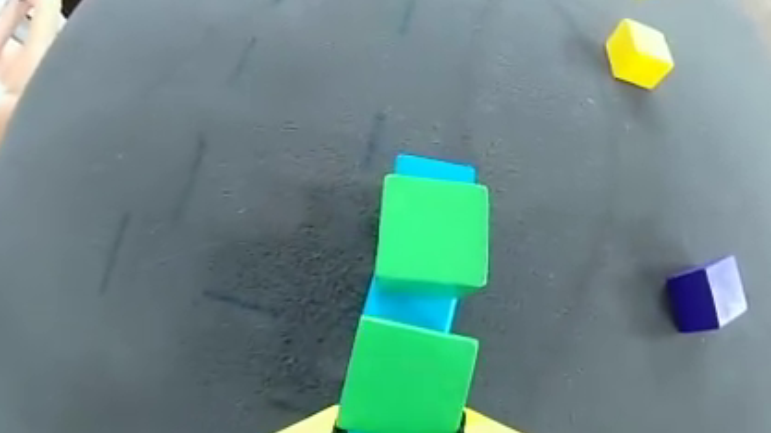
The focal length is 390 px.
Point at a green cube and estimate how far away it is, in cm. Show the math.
Location: (409, 374)
Opposite edges: (349, 370), (466, 397)
Span in pixels = sqrt((466 - 349)^2 + (397 - 370)^2) = 120 px
Real span ≈ 2.9 cm
Distance from the camera = focal length * real span / span in pixels = 390 * 2.9 / 120 = 9.4 cm
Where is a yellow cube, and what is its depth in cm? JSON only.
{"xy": [640, 56], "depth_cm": 17.0}
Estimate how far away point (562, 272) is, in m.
0.17
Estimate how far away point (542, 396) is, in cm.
15.5
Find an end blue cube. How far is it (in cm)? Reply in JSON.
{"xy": [705, 296], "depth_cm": 14.2}
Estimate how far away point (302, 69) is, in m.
0.18
